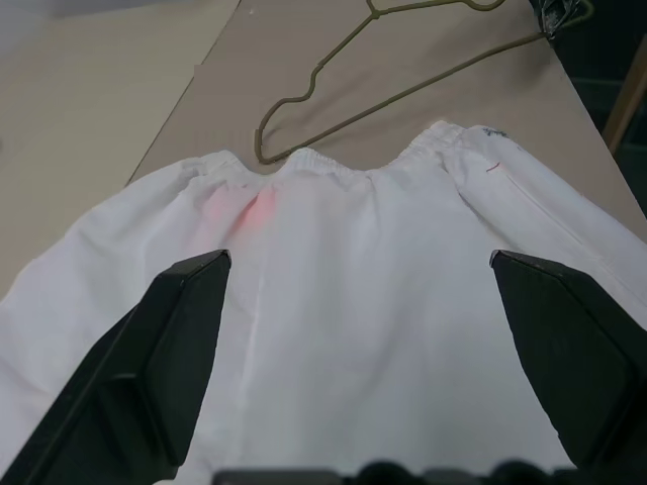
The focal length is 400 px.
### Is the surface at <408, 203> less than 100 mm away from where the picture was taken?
No

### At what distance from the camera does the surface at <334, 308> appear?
203 mm

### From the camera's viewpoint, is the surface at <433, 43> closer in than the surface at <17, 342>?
No

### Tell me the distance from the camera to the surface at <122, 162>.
370 mm

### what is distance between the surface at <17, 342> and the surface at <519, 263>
287 mm

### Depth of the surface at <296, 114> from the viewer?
367 mm

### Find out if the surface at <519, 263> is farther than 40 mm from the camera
Yes

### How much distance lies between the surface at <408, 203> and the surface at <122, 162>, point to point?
278 mm

